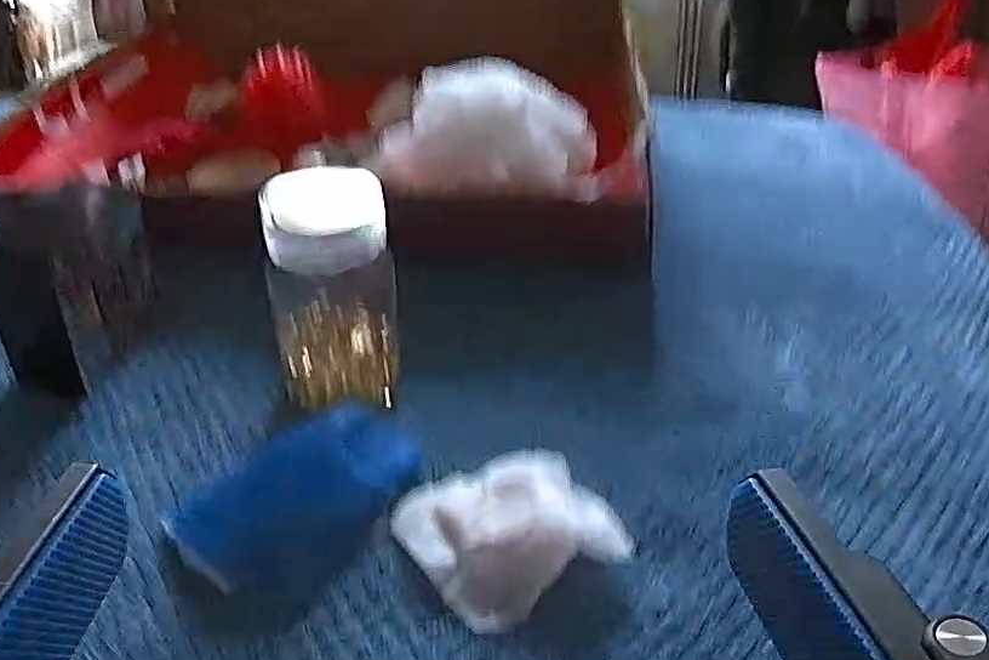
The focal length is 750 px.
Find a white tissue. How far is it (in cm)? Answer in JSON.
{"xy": [491, 126], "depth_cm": 33.4}
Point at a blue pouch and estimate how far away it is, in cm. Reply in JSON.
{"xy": [296, 510], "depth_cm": 21.3}
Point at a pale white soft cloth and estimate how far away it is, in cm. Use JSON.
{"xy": [491, 538], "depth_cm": 20.3}
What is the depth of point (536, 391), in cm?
27.0
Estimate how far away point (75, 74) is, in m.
0.455
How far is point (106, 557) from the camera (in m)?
0.100
